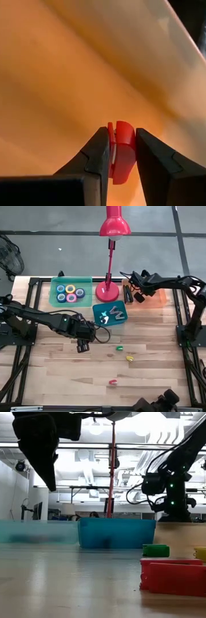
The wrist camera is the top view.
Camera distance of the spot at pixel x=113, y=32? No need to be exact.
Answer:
12 cm.
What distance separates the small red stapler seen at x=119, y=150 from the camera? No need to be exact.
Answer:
9 cm.
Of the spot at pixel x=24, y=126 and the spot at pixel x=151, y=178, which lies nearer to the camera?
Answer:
The spot at pixel x=151, y=178.
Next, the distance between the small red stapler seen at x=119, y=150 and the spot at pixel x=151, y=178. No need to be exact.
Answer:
2 cm.
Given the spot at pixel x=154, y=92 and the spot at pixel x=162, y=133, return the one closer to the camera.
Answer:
The spot at pixel x=154, y=92.
